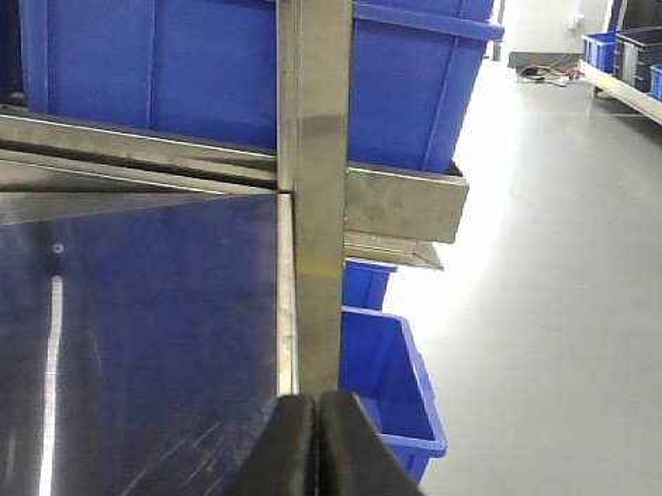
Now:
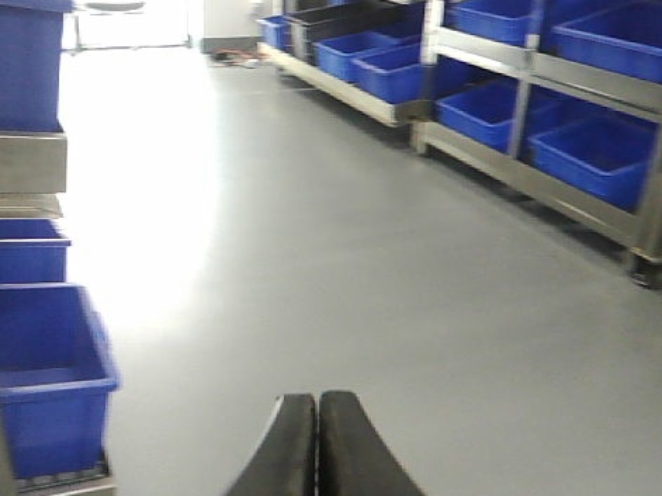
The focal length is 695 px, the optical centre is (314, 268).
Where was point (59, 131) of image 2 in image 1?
[457, 174]
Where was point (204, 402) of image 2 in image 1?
[495, 464]
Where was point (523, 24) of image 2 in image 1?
out of view
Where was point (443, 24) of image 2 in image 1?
out of view
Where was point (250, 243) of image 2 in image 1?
[554, 286]
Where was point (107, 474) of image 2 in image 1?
out of view
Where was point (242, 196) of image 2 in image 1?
[546, 229]
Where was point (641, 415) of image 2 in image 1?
out of view
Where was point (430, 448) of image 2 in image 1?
out of view
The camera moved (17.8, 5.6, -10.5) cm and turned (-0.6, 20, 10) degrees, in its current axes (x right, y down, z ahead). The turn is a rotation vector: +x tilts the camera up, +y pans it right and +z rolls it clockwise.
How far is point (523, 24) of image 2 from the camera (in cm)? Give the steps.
Match in image 1: out of view, so can't triangulate
Depth ≈ 262.8 cm
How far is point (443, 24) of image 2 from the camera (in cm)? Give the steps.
Match in image 1: out of view, so can't triangulate
Depth ≈ 307.7 cm
